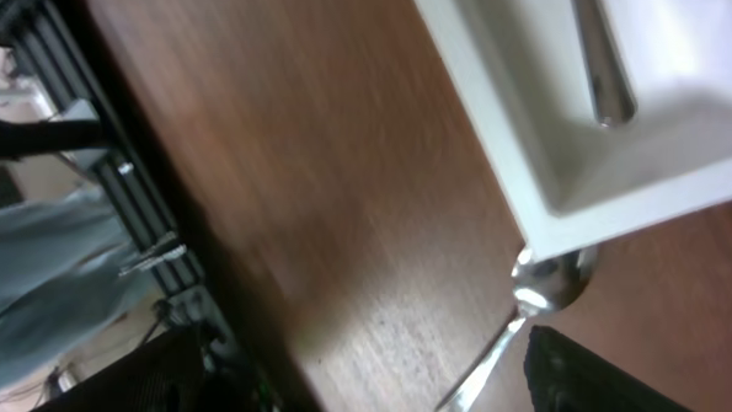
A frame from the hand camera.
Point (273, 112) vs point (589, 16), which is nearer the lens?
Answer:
point (589, 16)
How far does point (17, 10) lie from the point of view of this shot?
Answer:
approx. 32.4 centimetres
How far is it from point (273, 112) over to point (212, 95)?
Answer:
approx. 5.5 centimetres
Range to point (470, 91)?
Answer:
approx. 18.9 centimetres
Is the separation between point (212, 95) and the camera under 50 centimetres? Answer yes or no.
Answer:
yes
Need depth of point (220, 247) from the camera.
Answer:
approx. 33.8 centimetres
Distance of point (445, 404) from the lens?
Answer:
approx. 30.2 centimetres
